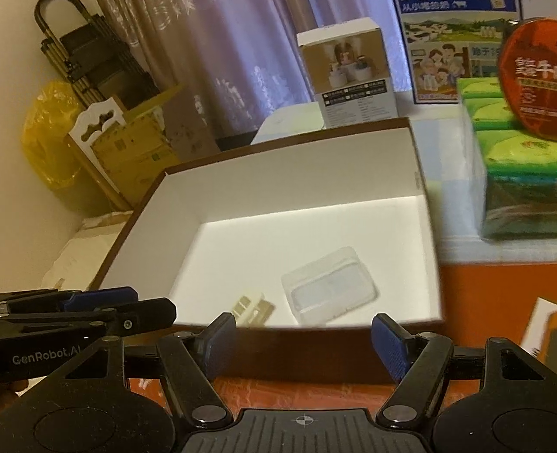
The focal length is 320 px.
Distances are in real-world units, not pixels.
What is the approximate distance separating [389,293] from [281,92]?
1501 mm

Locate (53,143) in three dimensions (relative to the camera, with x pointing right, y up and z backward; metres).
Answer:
(-0.996, 0.371, -1.154)

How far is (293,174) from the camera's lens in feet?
1.382

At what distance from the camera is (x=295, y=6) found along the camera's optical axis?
45.72 inches

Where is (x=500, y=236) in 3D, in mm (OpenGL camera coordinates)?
(249, -8, -307)

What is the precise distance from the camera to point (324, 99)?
517 millimetres

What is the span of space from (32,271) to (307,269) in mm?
1497

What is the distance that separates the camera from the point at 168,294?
0.433 metres

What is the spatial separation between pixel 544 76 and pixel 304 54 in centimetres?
35.1

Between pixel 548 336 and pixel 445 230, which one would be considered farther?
pixel 445 230

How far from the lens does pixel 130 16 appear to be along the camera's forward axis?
4.711 ft

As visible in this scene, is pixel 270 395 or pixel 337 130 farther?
pixel 337 130

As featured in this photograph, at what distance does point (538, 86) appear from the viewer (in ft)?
0.749

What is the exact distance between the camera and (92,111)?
4.103 feet

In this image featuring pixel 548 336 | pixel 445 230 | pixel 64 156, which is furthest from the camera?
pixel 64 156

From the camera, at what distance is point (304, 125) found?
64.1 cm

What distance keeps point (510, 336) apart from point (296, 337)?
20.4cm

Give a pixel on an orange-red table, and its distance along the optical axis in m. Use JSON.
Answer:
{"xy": [501, 288], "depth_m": 0.270}
